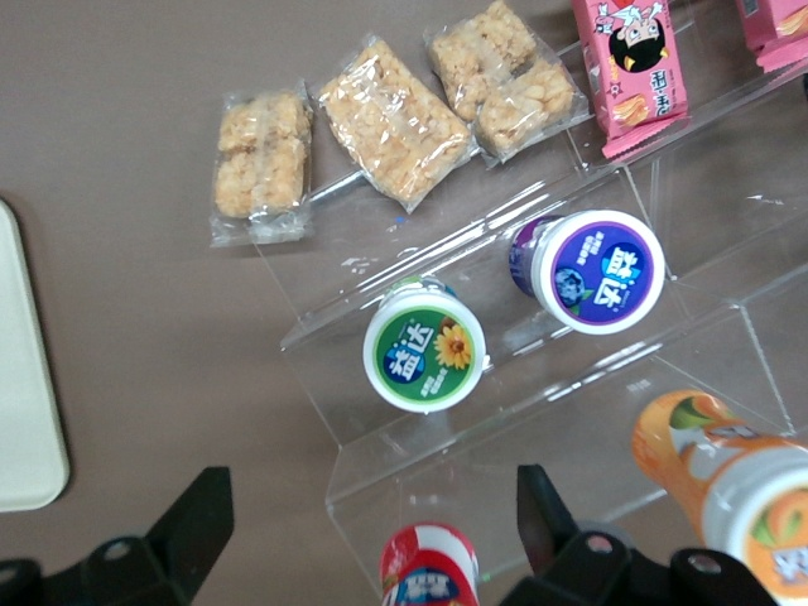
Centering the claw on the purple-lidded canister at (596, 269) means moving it 90 mm to the right and 61 mm up.
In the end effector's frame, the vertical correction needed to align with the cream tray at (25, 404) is 62 mm down.
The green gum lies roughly 70 mm from the fingertips.
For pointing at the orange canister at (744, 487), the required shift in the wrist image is down.
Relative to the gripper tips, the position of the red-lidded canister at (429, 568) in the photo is lower.
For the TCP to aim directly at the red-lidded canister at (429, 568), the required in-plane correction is 19 mm to the right and 74 mm down.
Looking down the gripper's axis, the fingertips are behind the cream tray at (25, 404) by 238 mm.
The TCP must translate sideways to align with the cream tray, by 310 mm to the left.
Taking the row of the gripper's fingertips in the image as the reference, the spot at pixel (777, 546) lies below it.
